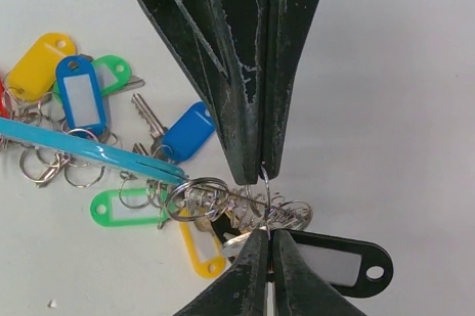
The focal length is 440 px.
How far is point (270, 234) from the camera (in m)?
0.137
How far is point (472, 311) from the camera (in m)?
0.360
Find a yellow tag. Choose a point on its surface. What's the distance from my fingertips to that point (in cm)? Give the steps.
Where the fingertips would meet: at (269, 239), depth ≈ 14.9 cm
Yellow tag: at (31, 78), depth ≈ 25.7 cm
Ahead = object depth - fingertip depth = 25.7 - 14.9 = 10.8 cm
Right of the fingertips ≈ -14.2 cm
Down from the fingertips ≈ -8.2 cm
Straight-line distance = sqrt(ahead^2 + right^2 + down^2) = sqrt(10.8^2 + (-14.2)^2 + (-8.2)^2) = 19.6 cm
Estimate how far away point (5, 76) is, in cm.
25.7
